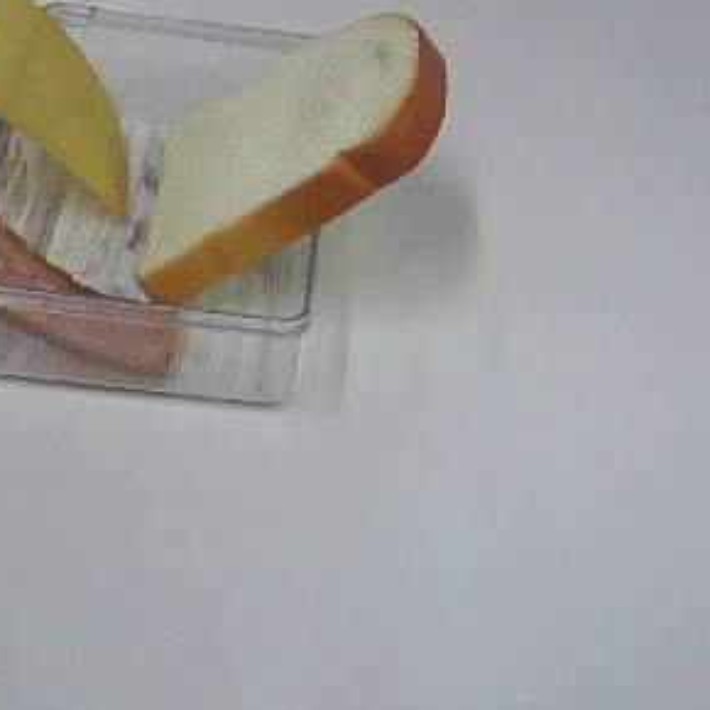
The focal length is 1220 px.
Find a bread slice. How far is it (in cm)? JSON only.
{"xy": [341, 118], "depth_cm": 44.4}
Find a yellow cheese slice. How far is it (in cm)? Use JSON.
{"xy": [25, 69], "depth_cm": 49.1}
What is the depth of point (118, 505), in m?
0.42
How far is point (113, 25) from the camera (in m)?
0.54
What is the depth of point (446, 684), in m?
0.39
